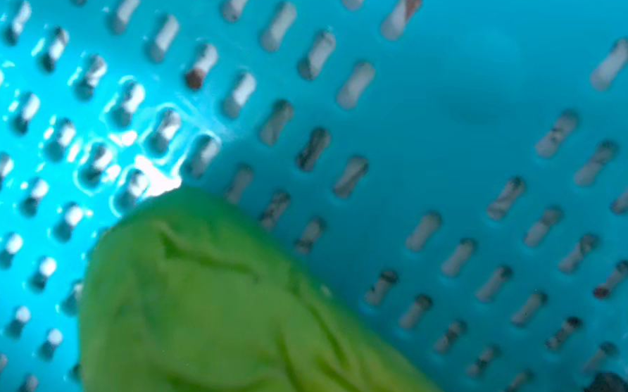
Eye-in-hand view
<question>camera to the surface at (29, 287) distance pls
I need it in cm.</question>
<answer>12.5</answer>
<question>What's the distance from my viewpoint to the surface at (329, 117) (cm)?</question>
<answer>9.4</answer>
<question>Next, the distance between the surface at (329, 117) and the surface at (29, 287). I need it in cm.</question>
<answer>8.3</answer>
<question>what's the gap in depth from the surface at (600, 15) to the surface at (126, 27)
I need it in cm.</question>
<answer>2.2</answer>
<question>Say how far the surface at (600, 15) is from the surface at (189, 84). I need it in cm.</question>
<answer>8.0</answer>
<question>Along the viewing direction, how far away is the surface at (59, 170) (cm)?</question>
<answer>11.2</answer>
